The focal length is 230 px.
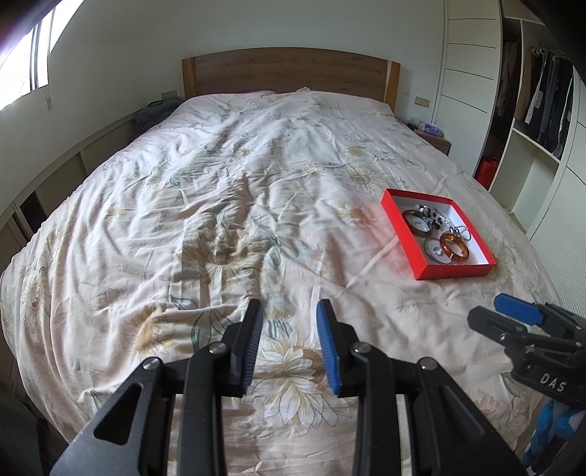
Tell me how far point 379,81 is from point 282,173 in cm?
172.8

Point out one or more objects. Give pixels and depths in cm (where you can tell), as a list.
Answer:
- wooden headboard (289, 71): 142.7 cm
- low wall ledge (56, 165)
- rumpled floral duvet (238, 205): 42.6 cm

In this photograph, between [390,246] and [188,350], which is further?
[390,246]

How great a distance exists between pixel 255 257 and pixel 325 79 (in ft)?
5.99

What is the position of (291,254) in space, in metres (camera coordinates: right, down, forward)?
(0.002, 0.013, 0.354)

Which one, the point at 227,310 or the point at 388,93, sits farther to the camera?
the point at 388,93

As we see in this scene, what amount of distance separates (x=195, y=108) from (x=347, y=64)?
1259 millimetres

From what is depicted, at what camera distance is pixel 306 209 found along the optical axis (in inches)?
17.46

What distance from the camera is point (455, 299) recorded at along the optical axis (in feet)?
0.92

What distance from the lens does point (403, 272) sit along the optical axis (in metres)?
0.33

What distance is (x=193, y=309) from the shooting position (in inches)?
9.97

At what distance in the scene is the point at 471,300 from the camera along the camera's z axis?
275 mm

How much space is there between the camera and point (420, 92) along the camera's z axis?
1498mm

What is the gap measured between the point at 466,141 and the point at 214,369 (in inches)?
83.21

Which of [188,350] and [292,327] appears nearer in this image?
[188,350]

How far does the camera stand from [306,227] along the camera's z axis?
40.4 centimetres

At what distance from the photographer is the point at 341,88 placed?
4.978 ft

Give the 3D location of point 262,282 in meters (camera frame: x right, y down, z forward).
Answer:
(-0.040, 0.051, 0.318)
